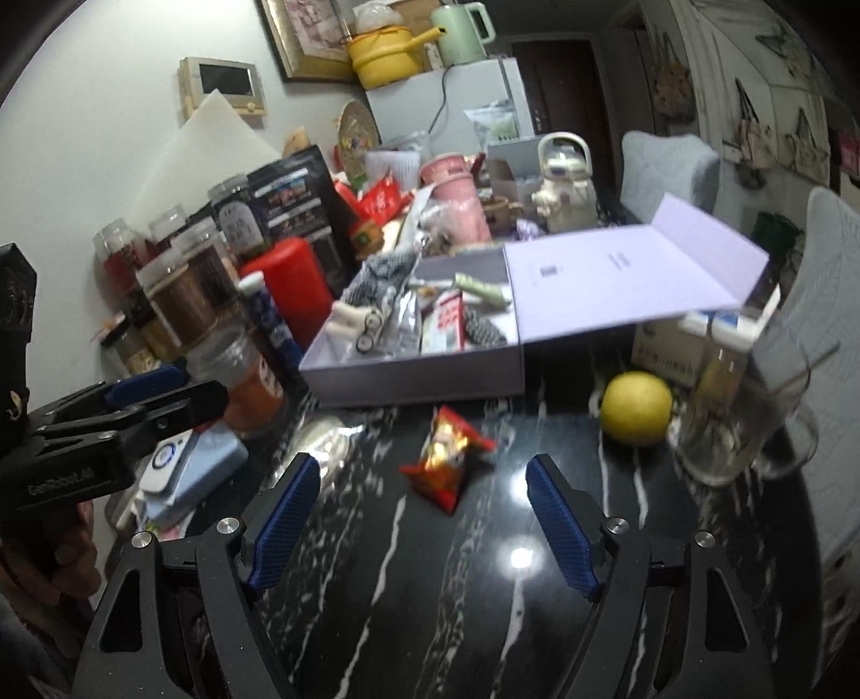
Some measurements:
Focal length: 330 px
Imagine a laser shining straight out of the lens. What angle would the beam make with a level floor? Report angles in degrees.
36
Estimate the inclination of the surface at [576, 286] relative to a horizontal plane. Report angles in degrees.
5
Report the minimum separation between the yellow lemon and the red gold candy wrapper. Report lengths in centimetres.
8.4
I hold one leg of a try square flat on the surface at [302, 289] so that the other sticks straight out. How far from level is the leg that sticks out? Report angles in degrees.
0
